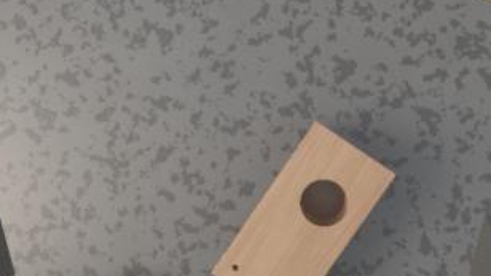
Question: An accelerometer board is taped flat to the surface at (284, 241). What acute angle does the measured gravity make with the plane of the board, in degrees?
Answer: 90

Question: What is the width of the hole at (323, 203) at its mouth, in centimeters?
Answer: 3.1

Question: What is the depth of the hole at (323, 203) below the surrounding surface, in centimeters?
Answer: 3.9

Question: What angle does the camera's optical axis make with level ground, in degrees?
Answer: 83

